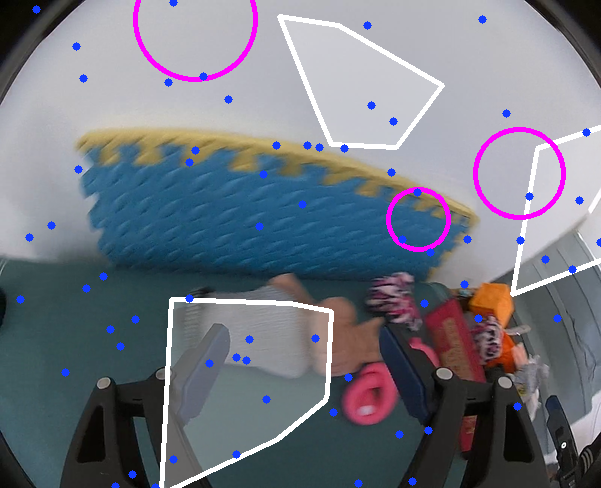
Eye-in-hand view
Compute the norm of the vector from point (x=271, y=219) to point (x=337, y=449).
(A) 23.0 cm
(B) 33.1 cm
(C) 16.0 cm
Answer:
A
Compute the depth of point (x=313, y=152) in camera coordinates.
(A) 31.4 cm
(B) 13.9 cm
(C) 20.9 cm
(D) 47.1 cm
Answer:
C
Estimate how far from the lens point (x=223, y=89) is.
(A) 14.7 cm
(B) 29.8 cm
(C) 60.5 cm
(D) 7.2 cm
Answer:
A
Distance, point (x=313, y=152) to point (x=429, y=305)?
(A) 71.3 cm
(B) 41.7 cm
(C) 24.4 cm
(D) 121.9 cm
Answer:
C
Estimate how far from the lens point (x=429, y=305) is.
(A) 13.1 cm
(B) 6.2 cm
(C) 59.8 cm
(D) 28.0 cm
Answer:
D
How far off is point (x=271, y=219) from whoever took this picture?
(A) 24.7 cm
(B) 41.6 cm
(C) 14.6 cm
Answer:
A
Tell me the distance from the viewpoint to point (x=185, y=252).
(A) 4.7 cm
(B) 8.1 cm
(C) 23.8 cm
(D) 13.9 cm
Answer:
C
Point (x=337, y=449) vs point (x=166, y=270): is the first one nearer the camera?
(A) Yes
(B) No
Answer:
A
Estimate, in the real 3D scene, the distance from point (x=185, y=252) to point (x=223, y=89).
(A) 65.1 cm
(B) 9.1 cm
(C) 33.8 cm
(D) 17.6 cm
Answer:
D
